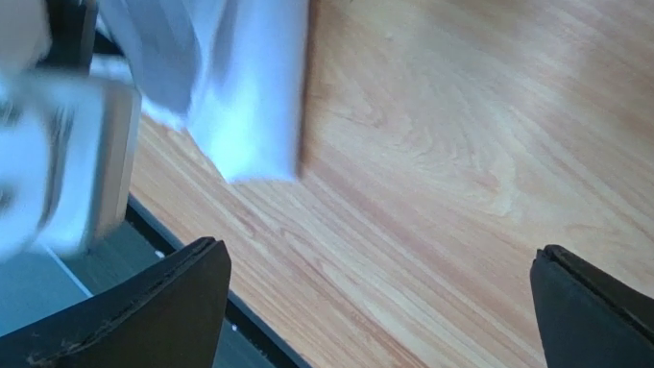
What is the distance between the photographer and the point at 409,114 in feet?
0.727

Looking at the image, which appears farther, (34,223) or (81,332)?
(34,223)

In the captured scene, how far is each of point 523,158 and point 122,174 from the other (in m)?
0.121

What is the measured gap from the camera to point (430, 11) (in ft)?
0.652

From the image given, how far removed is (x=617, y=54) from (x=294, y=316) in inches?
8.65

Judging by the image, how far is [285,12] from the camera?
0.764ft

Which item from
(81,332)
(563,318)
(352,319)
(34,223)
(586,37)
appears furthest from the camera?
(352,319)

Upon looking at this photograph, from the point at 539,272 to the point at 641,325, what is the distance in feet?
0.168

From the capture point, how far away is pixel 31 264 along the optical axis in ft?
1.942

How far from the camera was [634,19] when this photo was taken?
157mm

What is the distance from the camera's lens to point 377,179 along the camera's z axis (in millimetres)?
247

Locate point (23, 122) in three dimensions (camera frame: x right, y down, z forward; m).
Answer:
(-0.066, -0.013, 0.141)

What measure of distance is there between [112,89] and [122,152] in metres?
0.015

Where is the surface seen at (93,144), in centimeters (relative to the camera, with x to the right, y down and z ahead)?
(-5.2, -0.9, 14.4)

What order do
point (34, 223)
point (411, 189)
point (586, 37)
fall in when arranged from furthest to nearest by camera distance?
point (411, 189)
point (586, 37)
point (34, 223)

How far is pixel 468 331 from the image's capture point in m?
0.245

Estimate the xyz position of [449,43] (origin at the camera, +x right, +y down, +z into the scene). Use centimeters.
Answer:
(4.0, -4.6, 19.9)

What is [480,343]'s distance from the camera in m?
0.243

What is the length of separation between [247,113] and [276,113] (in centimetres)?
1.3

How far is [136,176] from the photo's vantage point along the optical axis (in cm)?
38.8

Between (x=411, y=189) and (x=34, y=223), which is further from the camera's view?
(x=411, y=189)

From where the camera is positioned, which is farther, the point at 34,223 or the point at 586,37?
the point at 586,37

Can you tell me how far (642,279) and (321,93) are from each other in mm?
136
